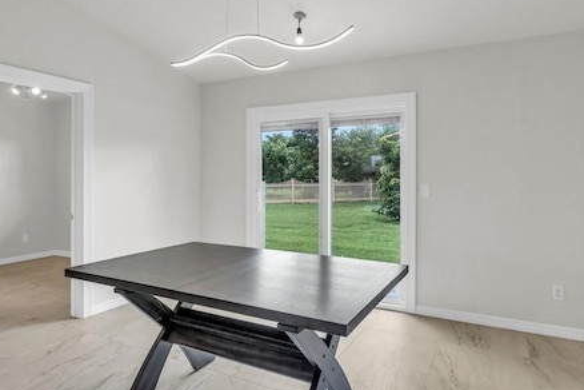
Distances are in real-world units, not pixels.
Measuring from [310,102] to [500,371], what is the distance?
2.87 m

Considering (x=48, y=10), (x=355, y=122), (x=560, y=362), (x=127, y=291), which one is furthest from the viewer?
(x=355, y=122)

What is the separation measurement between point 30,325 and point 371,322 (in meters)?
2.96

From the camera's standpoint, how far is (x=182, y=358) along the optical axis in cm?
285

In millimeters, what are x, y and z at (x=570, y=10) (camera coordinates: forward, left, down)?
(2721, -2004, -1333)

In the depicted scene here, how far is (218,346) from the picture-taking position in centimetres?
208

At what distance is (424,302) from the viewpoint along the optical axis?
143 inches

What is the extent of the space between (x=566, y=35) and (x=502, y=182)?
4.09 feet

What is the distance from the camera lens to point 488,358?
9.10 feet

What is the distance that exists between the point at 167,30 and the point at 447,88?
2.63 metres

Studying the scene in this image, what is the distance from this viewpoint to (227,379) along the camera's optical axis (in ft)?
8.30

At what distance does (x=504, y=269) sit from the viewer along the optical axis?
3.29 metres

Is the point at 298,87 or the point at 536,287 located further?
the point at 298,87

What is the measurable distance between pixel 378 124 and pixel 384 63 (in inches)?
23.2

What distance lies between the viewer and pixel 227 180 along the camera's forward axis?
4.66 m

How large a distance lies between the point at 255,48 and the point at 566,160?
289 centimetres

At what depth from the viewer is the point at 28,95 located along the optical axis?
530 cm

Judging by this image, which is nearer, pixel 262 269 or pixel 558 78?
pixel 262 269

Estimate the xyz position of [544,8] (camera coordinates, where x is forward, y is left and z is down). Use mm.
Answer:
(2743, -1834, -1352)

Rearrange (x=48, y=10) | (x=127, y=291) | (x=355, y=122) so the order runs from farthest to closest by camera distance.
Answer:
(x=355, y=122) > (x=48, y=10) > (x=127, y=291)

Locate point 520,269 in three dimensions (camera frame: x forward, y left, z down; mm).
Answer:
(3230, -1898, 608)

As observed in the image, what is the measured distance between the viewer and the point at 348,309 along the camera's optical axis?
1.52m
